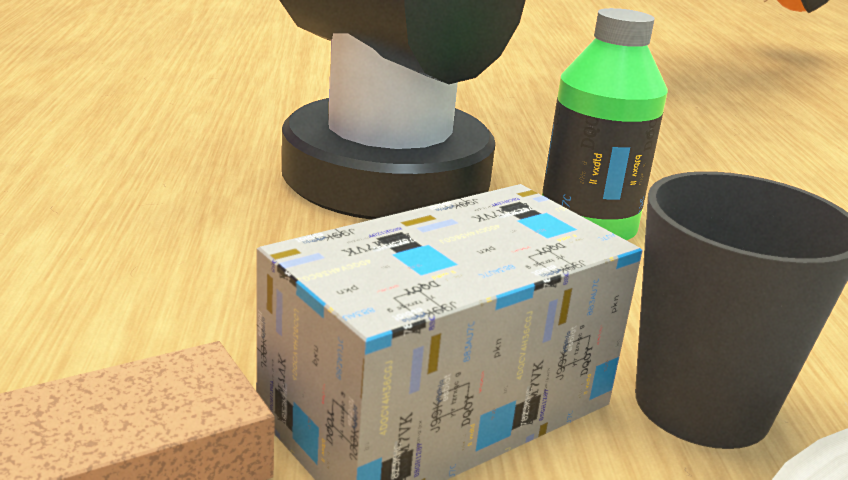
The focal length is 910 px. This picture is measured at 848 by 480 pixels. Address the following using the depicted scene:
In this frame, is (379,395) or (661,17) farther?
(661,17)

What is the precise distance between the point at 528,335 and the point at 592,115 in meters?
0.197

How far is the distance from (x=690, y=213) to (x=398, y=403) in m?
0.159

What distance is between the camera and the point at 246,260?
18.13 inches

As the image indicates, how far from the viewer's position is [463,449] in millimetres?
325

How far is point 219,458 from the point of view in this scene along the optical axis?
0.995ft

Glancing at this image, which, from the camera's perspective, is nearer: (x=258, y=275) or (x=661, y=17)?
(x=258, y=275)

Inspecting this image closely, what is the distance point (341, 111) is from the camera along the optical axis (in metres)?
0.524

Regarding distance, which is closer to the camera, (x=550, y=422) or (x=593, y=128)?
(x=550, y=422)

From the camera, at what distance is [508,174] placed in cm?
59.4

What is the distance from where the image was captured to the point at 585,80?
48.3cm

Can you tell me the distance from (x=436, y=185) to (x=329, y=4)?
11.4 centimetres

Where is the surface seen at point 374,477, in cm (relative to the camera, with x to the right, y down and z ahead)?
(-1.6, 7.8, 30.1)

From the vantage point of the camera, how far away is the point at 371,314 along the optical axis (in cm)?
28.4

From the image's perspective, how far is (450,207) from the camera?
1.186ft

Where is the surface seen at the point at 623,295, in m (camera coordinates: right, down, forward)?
(0.076, 0.021, 0.348)

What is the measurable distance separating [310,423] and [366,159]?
217 mm

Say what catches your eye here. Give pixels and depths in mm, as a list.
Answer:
- bottle (607, 124): 482 mm
